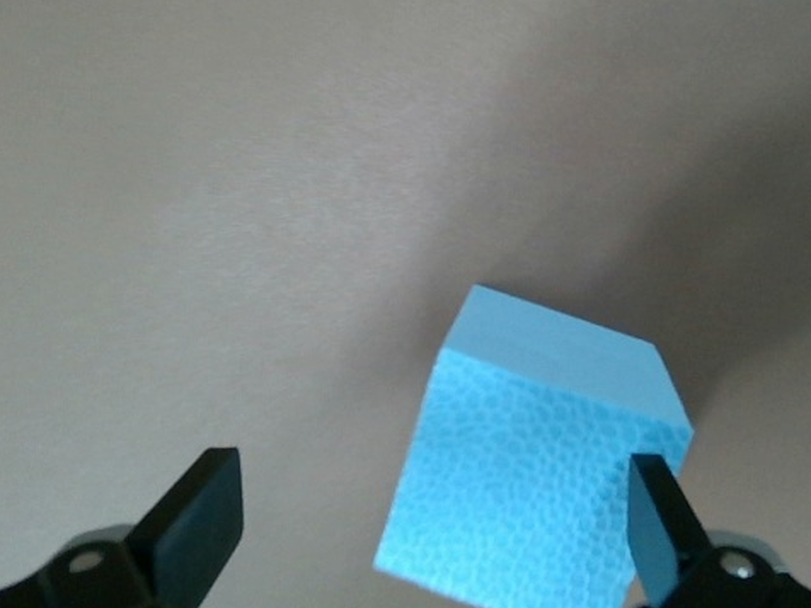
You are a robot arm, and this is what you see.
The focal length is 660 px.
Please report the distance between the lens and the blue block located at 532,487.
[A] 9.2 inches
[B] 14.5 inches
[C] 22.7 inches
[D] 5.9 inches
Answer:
[D]
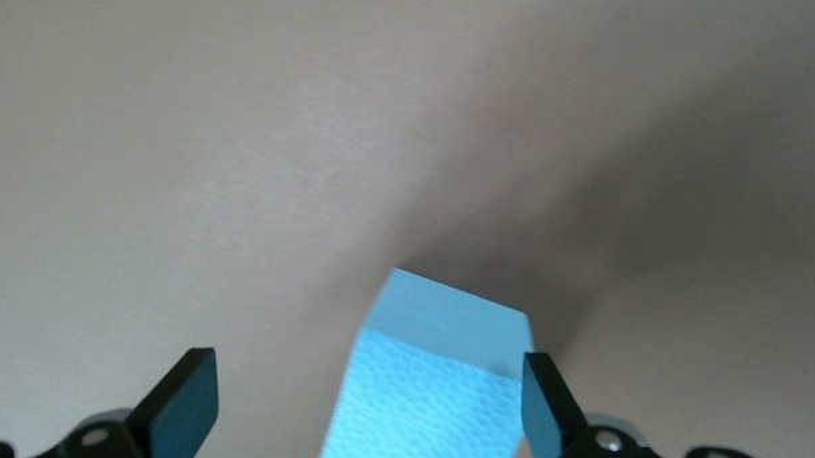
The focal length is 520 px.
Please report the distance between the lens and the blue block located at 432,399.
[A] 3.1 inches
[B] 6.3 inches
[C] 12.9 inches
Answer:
[B]
